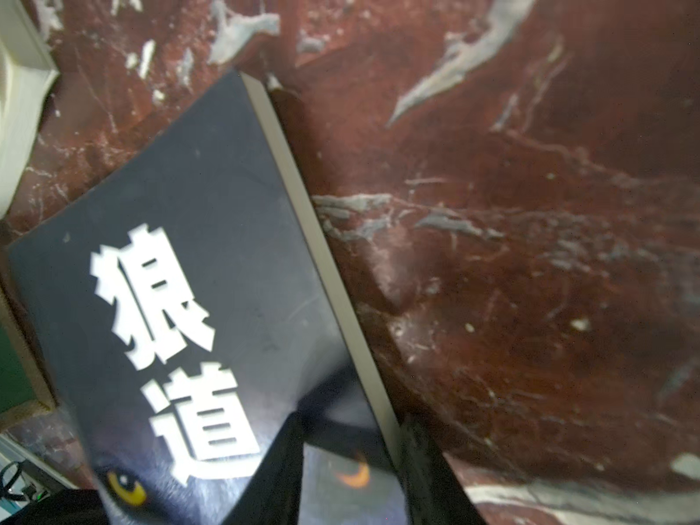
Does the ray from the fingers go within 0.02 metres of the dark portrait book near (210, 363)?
no
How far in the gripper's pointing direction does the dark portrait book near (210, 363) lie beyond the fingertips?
1.1 centimetres or so.
